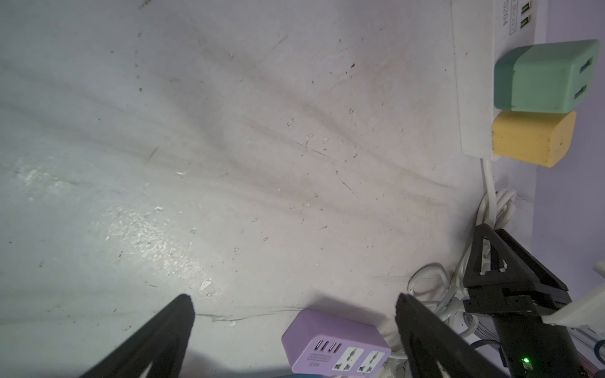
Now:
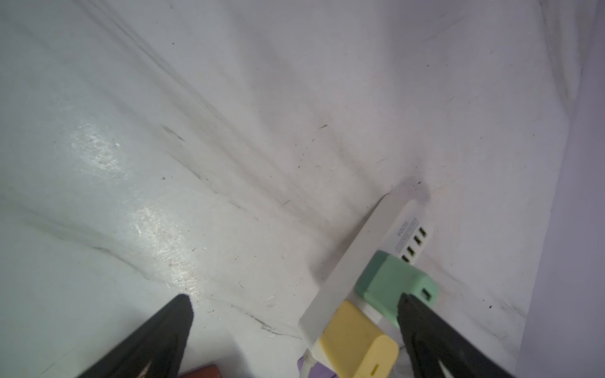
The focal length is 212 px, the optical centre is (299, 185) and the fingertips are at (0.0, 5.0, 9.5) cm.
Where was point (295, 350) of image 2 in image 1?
[274, 327]
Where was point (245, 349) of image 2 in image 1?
[206, 349]
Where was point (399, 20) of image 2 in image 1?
out of view
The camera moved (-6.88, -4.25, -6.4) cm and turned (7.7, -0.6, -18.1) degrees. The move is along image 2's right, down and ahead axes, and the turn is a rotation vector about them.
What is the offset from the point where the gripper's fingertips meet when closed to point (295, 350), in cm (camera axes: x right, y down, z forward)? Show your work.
In image 1: (274, 327)
Lens distortion: small
With the camera's turn undone = (274, 327) rotated by (-7.7, 0.6, 18.1) degrees = (222, 355)
Disparity in x = 222 - 295 = -73 px
Pixels from centre = 222 - 299 = -77 px
Depth = (focal length * move right - pixels from centre * move ahead) / disparity = (212 * (-6.88) - (-77) * (-6.4)) / (-73) = (-1458.56 - 492.8) / (-73) = -1951.36 / (-73) = 26.7 cm
Right of the camera: about -0.4 cm
Down from the camera: about 19.5 cm
Offset = (right, down, depth) - fingertips = (-0.4, 19.5, 26.7) - (0.0, 5.0, 9.5) = (-0.4, 14.5, 17.2) cm
Between the fingers? no
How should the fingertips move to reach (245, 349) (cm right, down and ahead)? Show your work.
In image 1: (206, 349)
Lens distortion: small
With the camera's turn undone = (206, 349) rotated by (-7.7, 0.6, 18.1) degrees = (142, 355)
Disparity in x = 142 - 245 = -103 px
Pixels from centre = 142 - 299 = -157 px
Depth = (focal length * move right - pixels from centre * move ahead) / disparity = (212 * (-6.88) - (-157) * (-6.4)) / (-103) = (-1458.56 - 1004.8) / (-103) = -2463.36 / (-103) = 23.9 cm
Right of the camera: about -6.1 cm
Down from the camera: about 17.4 cm
Offset = (right, down, depth) - fingertips = (-6.1, 17.4, 23.9) - (0.0, 5.0, 9.5) = (-6.1, 12.4, 14.4) cm
Between the fingers? no
